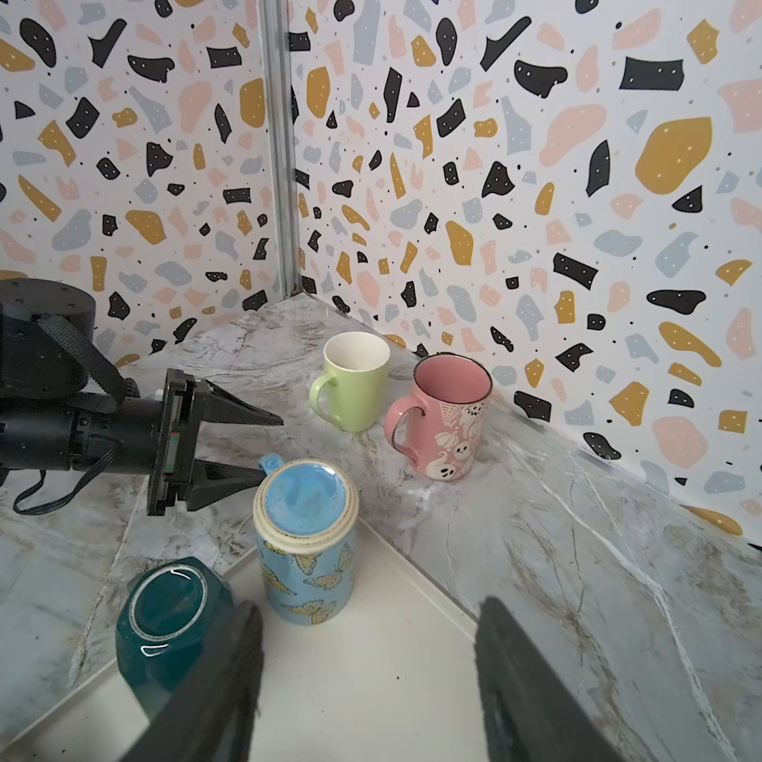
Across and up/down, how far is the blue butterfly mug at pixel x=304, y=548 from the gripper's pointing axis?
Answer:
Shift 4.5 centimetres to the left and 15.6 centimetres down.
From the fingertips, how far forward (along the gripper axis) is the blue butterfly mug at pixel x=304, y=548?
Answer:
I'd say 16.4 centimetres.
